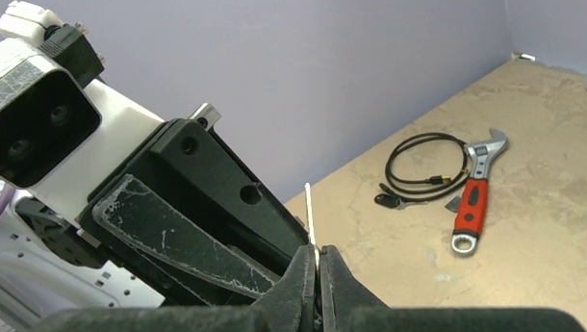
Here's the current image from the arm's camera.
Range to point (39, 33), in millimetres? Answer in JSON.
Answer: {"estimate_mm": 165}
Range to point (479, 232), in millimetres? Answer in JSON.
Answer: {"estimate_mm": 528}
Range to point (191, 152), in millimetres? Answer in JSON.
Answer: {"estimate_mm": 179}
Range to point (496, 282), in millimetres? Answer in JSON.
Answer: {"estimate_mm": 474}
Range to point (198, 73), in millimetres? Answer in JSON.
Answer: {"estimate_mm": 657}
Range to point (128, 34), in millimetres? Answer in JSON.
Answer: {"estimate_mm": 602}
